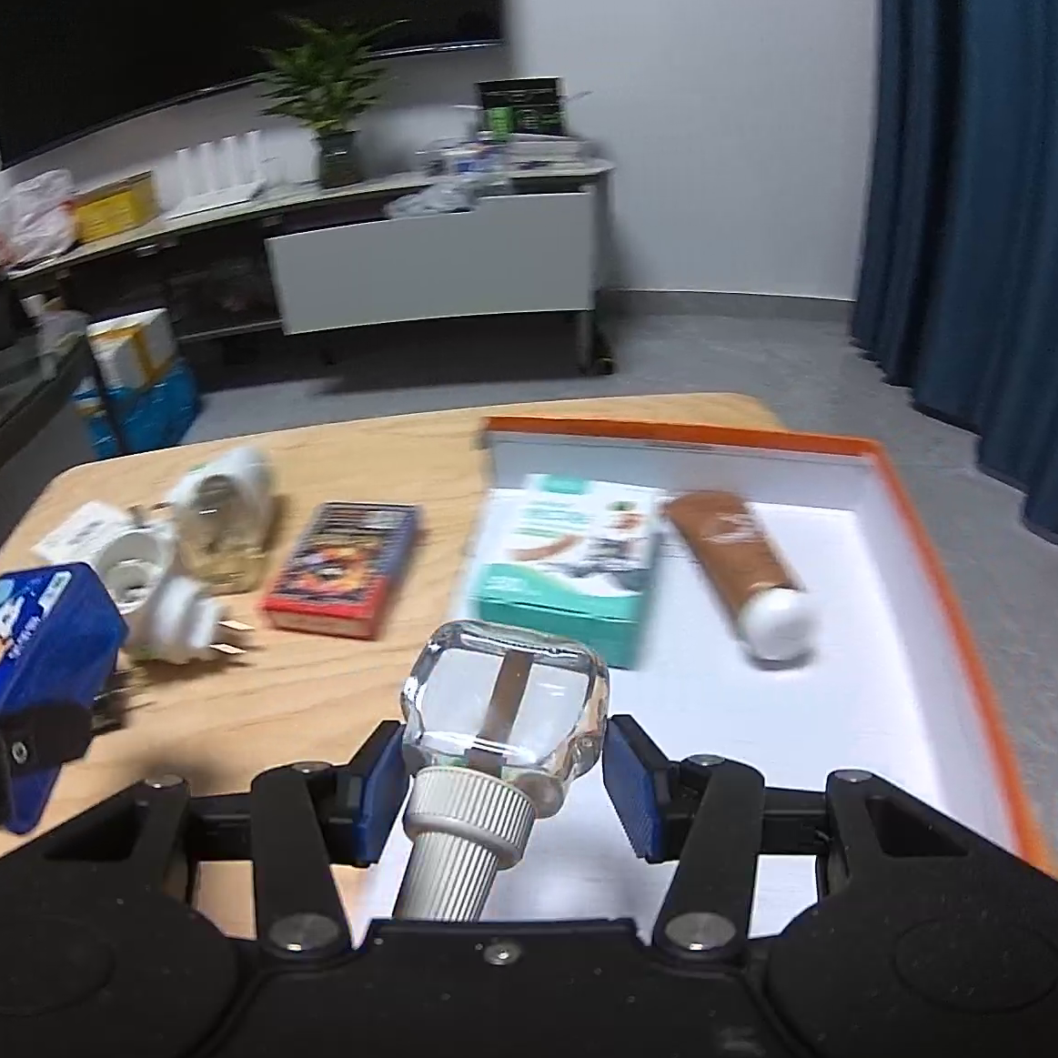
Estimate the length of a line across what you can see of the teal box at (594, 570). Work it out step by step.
Physical size: about 6.8 cm
Edge pixels: (500, 554), (651, 580)
Size in the image = sqrt((651 - 500)^2 + (580 - 554)^2) = 153 px
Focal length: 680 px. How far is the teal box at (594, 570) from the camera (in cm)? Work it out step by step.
Depth = focal length * physical size / size in the image = 680 * 6.8 / 153 = 30.2 cm
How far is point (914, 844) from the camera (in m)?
0.07
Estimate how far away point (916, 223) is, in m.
1.10
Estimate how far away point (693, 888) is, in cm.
6.4
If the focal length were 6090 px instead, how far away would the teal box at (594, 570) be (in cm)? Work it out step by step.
Depth = focal length * physical size / size in the image = 6090 * 6.8 / 153 = 270.7 cm
